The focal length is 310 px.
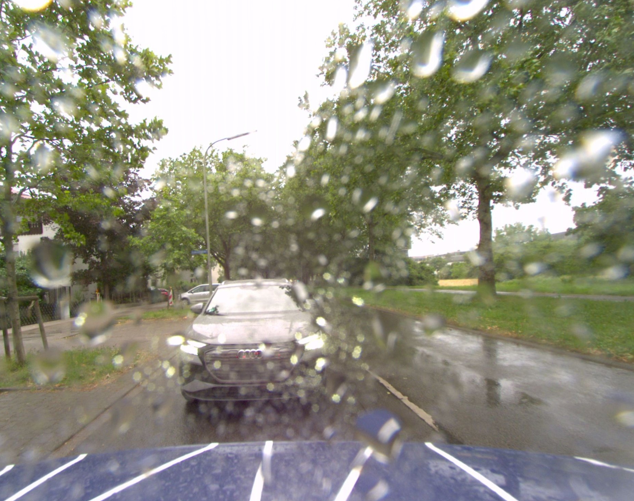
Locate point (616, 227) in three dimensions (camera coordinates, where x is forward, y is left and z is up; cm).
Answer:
(2842, -2263, 150)

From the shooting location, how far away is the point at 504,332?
8381mm

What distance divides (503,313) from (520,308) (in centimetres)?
128

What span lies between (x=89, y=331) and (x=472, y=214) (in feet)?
69.2

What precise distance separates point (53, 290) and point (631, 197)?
4227 cm

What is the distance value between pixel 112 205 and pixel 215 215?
21.2m

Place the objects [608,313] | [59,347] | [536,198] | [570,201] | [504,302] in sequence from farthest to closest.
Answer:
1. [536,198]
2. [504,302]
3. [570,201]
4. [608,313]
5. [59,347]

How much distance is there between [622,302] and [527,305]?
355cm

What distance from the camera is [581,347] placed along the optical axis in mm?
6665

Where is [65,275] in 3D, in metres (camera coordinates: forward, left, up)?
(21.93, 20.20, -1.85)

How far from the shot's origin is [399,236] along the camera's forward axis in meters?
41.4

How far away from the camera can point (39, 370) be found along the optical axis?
4.81 metres

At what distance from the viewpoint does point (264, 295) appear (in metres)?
4.86

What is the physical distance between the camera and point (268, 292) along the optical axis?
16.6 feet

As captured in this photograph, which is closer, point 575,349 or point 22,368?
point 22,368

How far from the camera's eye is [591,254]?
3053cm

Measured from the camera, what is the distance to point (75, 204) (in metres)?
5.62

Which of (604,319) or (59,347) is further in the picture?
(604,319)

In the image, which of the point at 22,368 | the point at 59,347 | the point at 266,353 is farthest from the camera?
the point at 59,347

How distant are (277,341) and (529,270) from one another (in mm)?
54308

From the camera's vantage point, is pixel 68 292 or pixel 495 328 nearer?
pixel 495 328

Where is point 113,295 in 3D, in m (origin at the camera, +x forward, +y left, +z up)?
(20.04, 14.70, -3.14)

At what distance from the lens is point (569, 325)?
28.2ft
